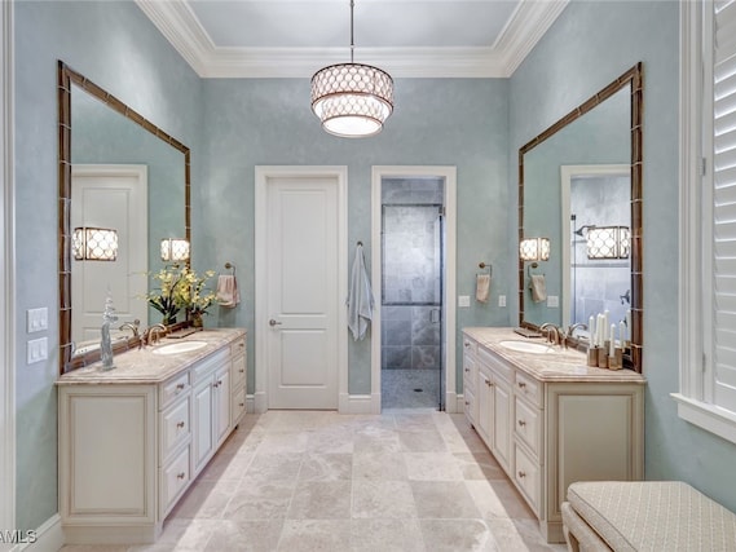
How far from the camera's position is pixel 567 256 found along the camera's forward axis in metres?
2.88

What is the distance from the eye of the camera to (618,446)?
6.81 ft

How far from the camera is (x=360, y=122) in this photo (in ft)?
8.75

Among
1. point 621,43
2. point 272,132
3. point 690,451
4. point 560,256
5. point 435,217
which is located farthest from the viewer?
point 435,217

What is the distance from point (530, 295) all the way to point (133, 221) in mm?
3085

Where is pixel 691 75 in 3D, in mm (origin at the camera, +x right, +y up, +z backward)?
(1383, 859, -1792)

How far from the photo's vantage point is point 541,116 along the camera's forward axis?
3294 mm

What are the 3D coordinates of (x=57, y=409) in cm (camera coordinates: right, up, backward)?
(-155, -66, -203)

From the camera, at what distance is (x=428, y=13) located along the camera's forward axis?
10.7 feet

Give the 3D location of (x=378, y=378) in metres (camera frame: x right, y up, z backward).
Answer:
(0.10, -0.99, -4.02)

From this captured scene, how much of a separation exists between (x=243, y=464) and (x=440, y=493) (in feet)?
4.55

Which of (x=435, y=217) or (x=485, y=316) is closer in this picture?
(x=485, y=316)

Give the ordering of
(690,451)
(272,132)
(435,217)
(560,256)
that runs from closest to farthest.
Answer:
(690,451), (560,256), (272,132), (435,217)

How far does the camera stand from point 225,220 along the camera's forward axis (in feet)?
13.0

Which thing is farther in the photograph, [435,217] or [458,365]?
[435,217]

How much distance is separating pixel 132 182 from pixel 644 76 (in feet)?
9.95

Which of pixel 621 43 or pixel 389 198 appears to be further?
pixel 389 198

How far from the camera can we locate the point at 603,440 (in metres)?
2.08

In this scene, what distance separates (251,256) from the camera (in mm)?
3965

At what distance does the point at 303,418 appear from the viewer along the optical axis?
3.86 metres

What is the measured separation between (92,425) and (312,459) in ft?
4.91

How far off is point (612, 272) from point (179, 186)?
3269 mm

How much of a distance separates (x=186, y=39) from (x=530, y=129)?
2970 mm
